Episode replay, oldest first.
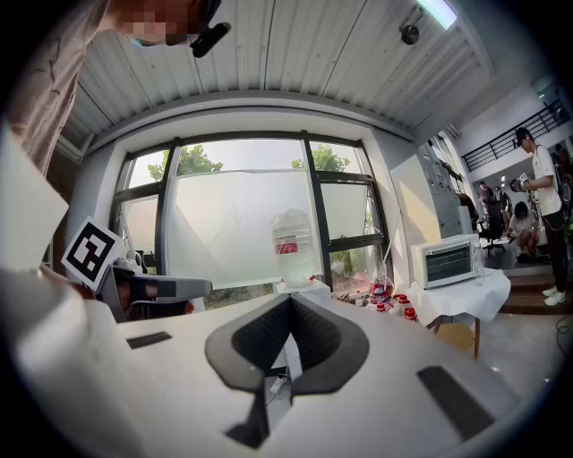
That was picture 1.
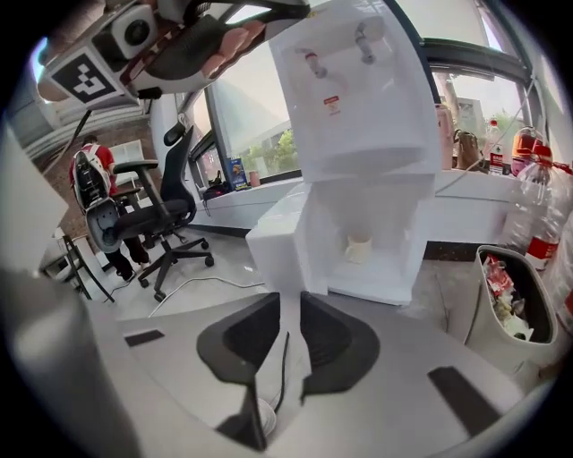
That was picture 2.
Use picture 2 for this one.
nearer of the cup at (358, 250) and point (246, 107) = cup at (358, 250)
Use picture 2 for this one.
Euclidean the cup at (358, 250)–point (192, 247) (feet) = 4.1
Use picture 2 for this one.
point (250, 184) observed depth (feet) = 3.8
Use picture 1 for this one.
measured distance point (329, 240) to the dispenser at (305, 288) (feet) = 2.5
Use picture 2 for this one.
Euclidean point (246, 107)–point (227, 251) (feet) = 4.1
